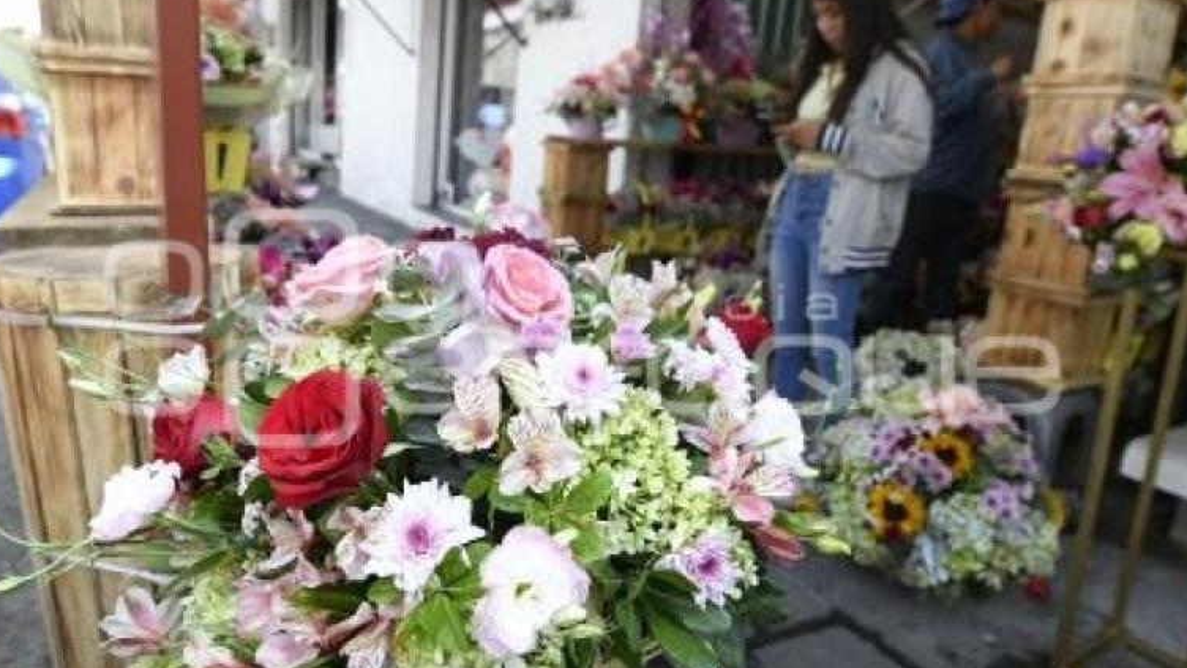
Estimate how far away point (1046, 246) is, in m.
2.875
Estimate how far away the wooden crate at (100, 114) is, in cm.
178.5
